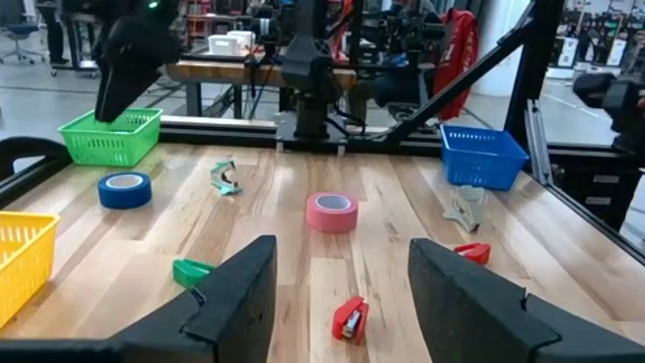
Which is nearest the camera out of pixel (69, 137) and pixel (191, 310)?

pixel (191, 310)

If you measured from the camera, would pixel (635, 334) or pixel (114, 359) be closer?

pixel (114, 359)

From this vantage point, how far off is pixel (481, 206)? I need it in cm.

57.5

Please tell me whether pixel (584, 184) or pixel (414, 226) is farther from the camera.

pixel (584, 184)

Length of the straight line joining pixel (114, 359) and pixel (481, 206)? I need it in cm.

58.9

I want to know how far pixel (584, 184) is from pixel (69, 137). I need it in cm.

87.0

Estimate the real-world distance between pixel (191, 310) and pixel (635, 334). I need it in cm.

42.3

